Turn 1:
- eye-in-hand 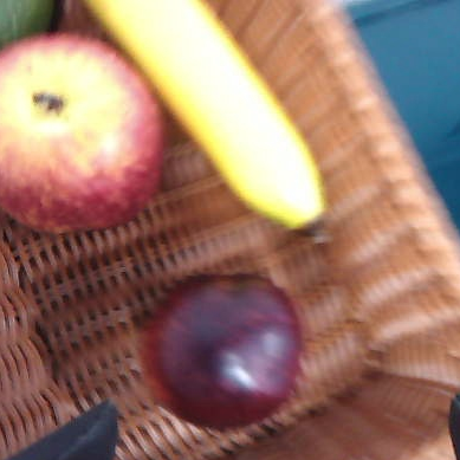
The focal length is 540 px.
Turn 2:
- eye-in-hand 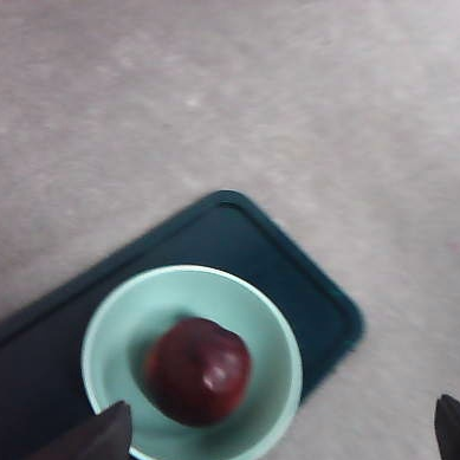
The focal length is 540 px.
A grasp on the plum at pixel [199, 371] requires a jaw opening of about 6.2 centimetres.
